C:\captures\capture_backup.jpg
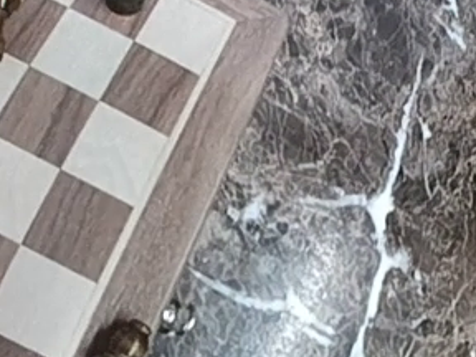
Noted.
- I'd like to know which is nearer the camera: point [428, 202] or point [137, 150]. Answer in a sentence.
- That would be point [137, 150].
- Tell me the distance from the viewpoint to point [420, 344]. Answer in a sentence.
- It's roughly 10.1 inches from the lens.
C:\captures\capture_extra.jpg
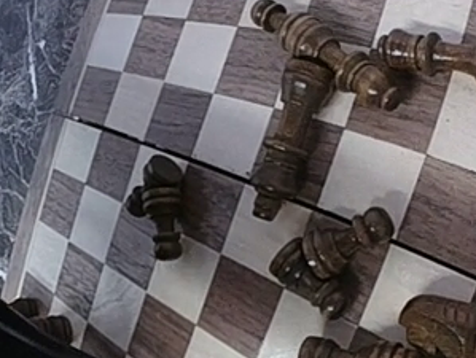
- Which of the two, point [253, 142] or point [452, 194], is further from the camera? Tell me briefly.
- Farther: point [253, 142]
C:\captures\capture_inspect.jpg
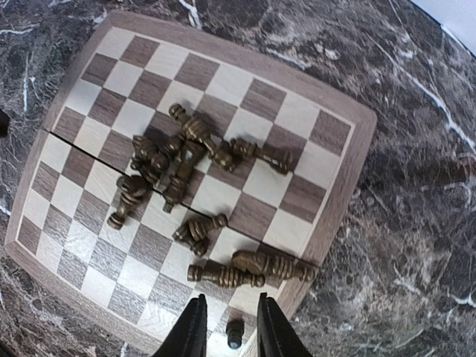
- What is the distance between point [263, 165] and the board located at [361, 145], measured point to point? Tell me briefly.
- 3.4 inches
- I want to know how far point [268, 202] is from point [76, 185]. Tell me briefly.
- 6.5 inches or so.
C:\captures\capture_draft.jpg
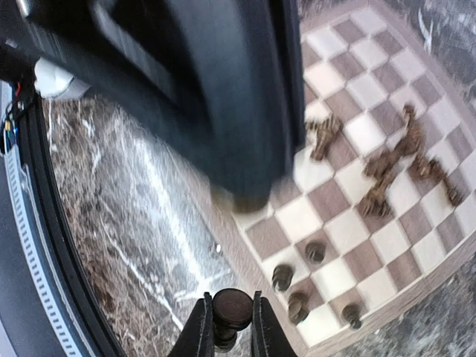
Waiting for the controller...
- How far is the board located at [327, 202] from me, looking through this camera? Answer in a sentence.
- The board located at [327, 202] sits about 7.8 inches away.
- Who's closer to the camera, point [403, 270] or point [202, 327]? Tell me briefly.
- Closer: point [202, 327]
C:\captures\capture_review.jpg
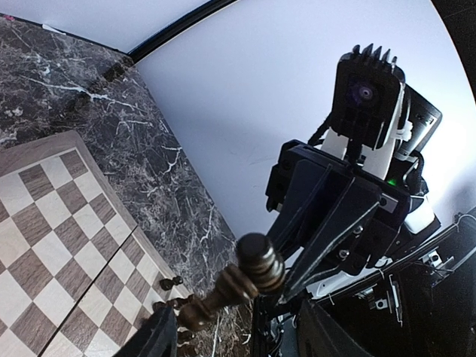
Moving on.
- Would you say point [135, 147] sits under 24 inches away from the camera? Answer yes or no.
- Yes.
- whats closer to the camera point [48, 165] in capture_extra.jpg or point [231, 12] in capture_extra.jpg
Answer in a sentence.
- Point [231, 12] in capture_extra.jpg is the nearer one.
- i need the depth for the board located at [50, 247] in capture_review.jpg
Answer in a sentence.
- It's about 6.7 inches away.
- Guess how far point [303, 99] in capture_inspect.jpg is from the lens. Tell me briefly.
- Roughly 7.8 inches.
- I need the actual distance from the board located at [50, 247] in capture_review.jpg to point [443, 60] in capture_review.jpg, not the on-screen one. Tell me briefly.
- Looks like 40.6 inches.
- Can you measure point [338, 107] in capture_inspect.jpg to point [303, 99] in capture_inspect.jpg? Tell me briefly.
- Estimated: 1.2 inches.
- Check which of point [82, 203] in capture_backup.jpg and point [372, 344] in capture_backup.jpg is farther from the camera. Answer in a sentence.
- That's point [372, 344] in capture_backup.jpg.
